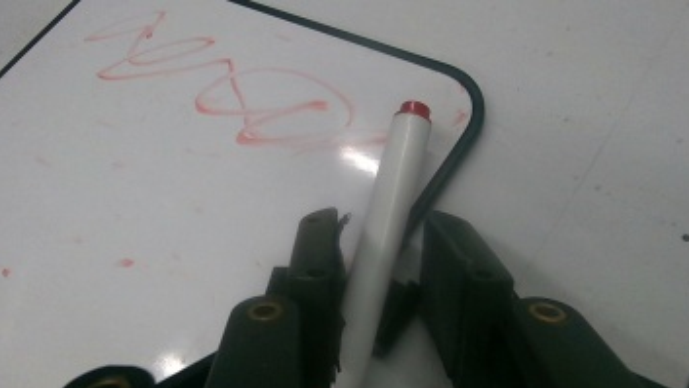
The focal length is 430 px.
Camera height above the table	10.9 centimetres
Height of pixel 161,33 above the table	0.0 centimetres
